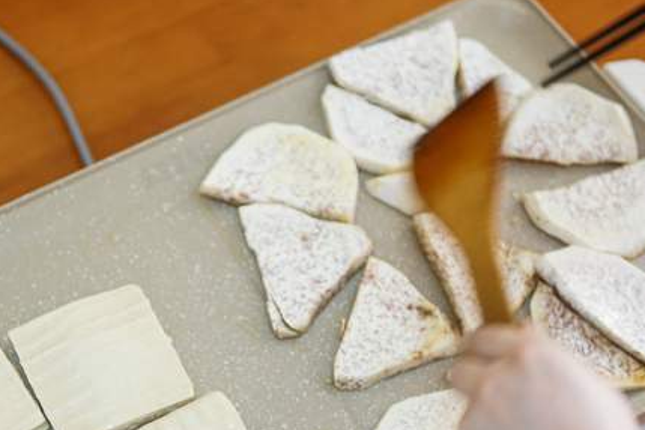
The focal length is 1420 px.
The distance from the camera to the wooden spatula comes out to 25.4 inches.
